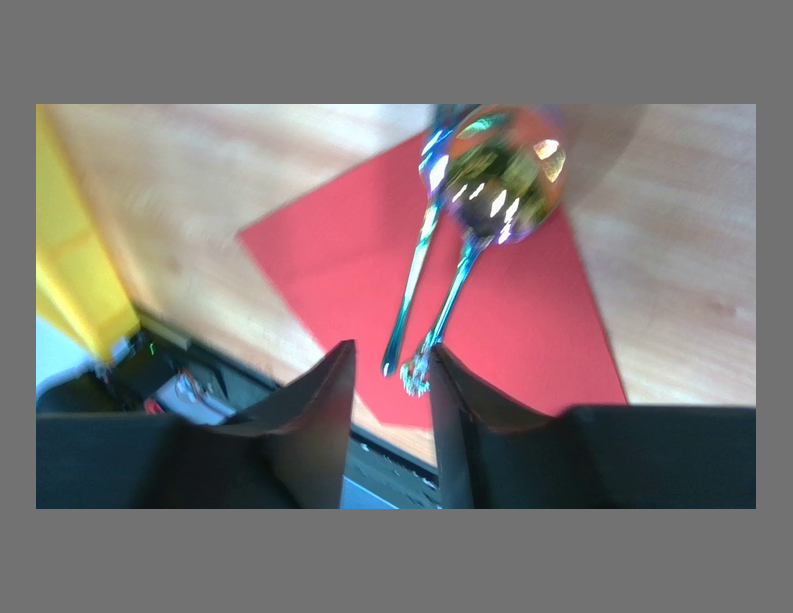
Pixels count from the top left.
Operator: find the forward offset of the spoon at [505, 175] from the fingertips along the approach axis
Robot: Approximately 2.3 cm
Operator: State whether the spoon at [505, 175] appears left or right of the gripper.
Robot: Right
